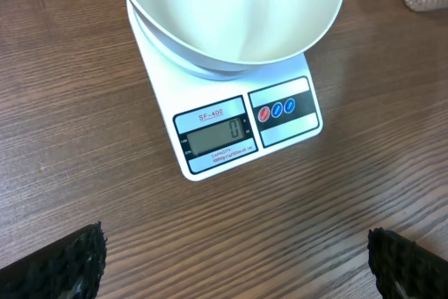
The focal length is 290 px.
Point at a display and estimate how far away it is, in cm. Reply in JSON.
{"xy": [217, 135], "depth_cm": 25.8}
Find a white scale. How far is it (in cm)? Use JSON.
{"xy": [234, 119], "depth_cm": 26.3}
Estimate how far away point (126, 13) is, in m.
0.26
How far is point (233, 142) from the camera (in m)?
0.26
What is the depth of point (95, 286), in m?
0.09
